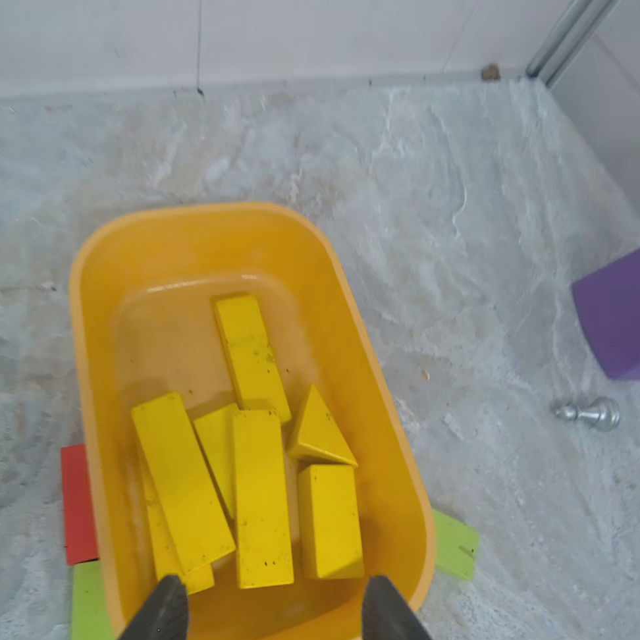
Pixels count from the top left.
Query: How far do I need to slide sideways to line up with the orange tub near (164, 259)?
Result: 2.9in to the left
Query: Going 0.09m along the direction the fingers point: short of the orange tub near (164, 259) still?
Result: Yes
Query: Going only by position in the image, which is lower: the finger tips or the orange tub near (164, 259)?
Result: The finger tips
